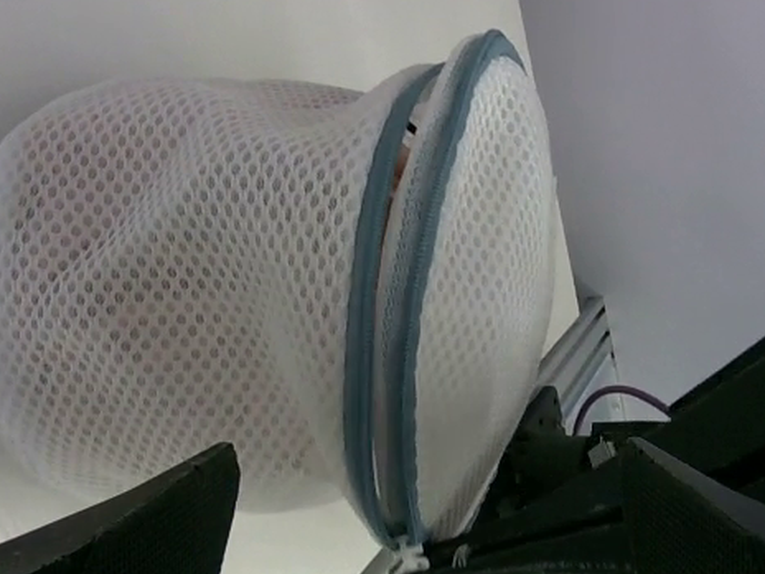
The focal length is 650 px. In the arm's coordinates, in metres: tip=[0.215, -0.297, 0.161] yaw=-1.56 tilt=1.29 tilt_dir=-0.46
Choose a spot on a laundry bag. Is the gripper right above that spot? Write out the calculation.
Laundry bag: pixel (297, 272)
Where the gripper would land: (362, 456)
Error right in the picture ≈ -0.016 m
Error up in the picture ≈ 0.044 m
Picture right, in the arm's axes = (cos(yaw), sin(yaw)) = (cos(-1.56), sin(-1.56)) = (0.011, -1.000)
Picture up, in the arm's axes = (-sin(yaw), cos(yaw)) = (1.000, 0.011)
Move = error right × picture right + error up × picture up = -0.016 × (0.011, -1.000) + 0.044 × (1.000, 0.011) = (0.044, 0.016) m
New position = tip + move = (0.215, -0.297) + (0.044, 0.016) = (0.259, -0.281) m
Distance to move = √(0.044² + 0.016²) = 0.047 m
Lined up (within 0.02 m)? 0.047 ≥ 0.02, so no
